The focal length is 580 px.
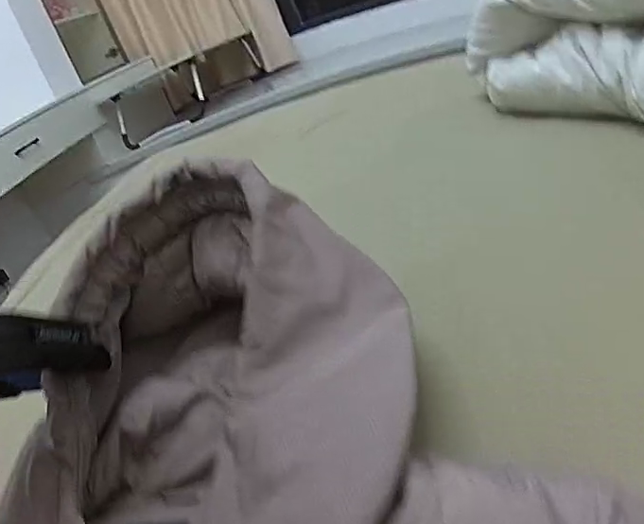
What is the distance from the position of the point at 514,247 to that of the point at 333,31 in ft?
8.026

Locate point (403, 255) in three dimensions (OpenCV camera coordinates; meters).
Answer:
(0.062, -0.005, 0.447)

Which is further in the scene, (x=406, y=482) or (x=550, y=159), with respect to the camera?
(x=550, y=159)

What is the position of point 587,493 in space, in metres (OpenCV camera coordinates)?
(0.090, 0.075, 0.170)

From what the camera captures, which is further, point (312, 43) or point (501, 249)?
point (312, 43)

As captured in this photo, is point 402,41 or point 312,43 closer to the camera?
point 402,41

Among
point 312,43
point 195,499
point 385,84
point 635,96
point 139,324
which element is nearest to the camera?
point 195,499

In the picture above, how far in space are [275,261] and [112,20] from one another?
8.912 feet

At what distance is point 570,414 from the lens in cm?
24.5

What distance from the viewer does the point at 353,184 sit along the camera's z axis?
2.098 feet

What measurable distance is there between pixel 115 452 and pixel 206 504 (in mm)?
87

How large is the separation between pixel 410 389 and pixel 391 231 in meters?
0.277

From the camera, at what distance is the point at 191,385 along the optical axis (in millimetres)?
324

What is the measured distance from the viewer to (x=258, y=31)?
8.247 feet

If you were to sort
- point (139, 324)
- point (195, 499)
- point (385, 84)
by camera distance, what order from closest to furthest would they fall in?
point (195, 499), point (139, 324), point (385, 84)

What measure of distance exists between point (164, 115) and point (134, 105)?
0.225 metres

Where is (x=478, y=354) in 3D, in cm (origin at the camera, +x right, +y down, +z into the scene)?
(8.6, 4.9, 31.0)

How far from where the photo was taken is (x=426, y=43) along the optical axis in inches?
76.07

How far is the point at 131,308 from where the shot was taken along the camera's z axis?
34.8cm

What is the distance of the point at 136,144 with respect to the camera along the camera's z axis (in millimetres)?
2212

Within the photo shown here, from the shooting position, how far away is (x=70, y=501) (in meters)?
0.235

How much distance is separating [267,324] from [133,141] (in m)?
2.117

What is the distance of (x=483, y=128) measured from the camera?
2.221 ft
